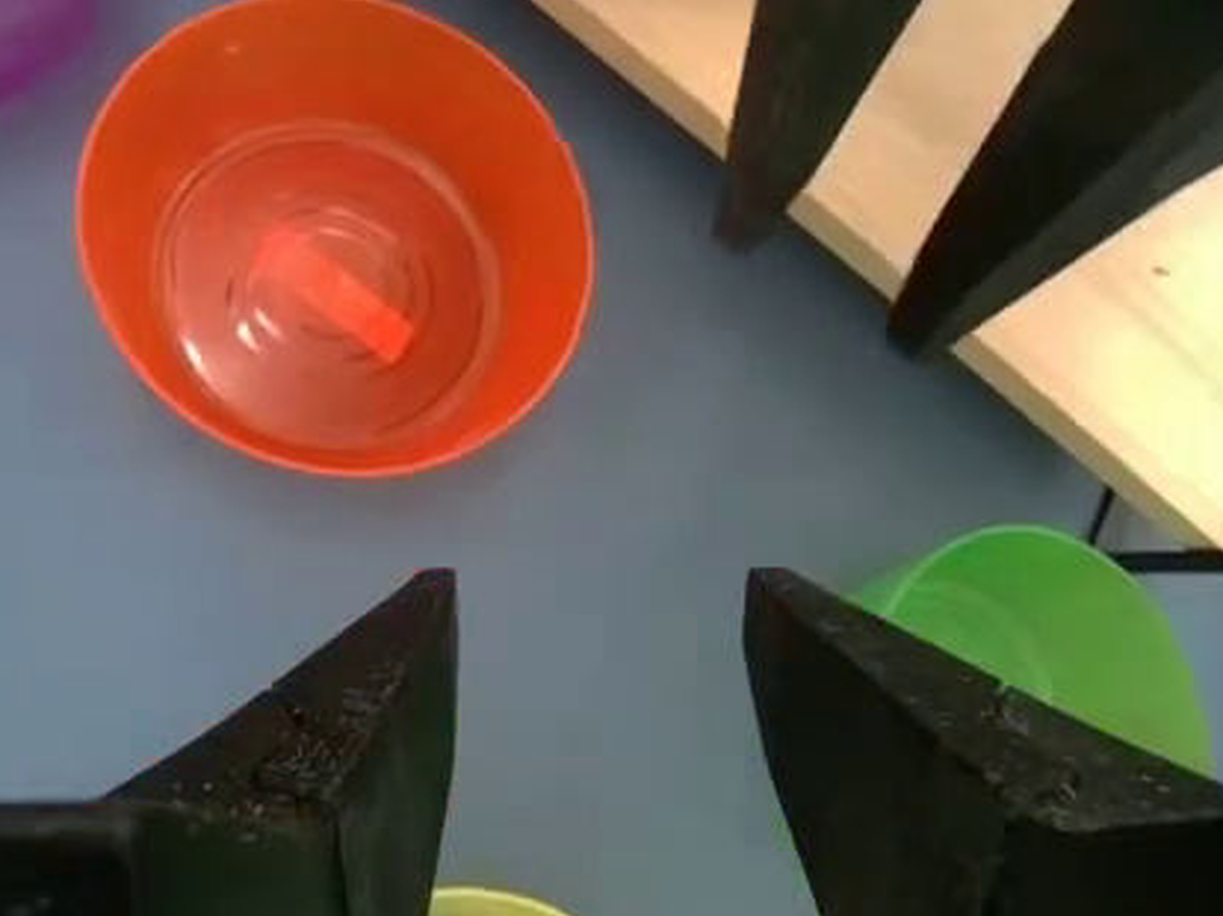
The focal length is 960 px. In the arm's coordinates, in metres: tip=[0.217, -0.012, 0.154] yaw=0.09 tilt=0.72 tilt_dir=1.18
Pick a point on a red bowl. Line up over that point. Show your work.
Red bowl: pixel (338, 231)
Where the gripper would land: (338, 675)
Gap right in the image ≈ -0.009 m
Gap up in the image ≈ 0.115 m
Image right, in the arm's axes = (cos(yaw), sin(yaw)) = (cos(0.09), sin(0.09)) = (0.996, 0.090)
Image up, in the arm's axes = (-sin(yaw), cos(yaw)) = (-0.090, 0.996)
Move = gap right × image right + gap up × image up = -0.009 × (0.996, 0.090) + 0.115 × (-0.090, 0.996) = (-0.019, 0.114) m
New position = tip + move = (0.217, -0.012) + (-0.019, 0.114) = (0.198, 0.102) m
Length of the move = √((-0.019)² + 0.114²) = 0.116 m
Lined up before the move (within 0.02 m)? 0.116 ≥ 0.02, so no
